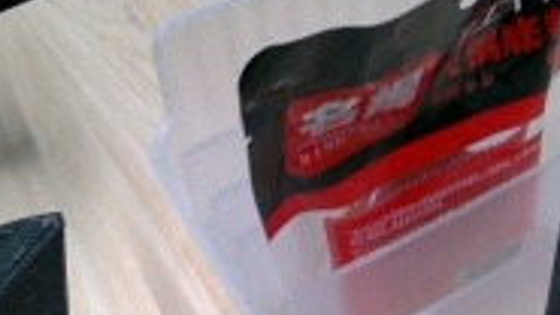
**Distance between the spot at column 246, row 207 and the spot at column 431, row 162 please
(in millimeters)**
approx 68 mm

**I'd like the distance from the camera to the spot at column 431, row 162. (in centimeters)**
About 19.3 cm.

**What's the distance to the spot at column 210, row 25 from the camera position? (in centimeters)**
Looks like 26.1 cm.

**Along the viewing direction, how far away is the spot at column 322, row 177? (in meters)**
It's about 0.176 m away.

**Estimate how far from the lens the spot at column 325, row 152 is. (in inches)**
The depth is 6.7 in.

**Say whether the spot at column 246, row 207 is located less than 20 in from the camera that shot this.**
yes

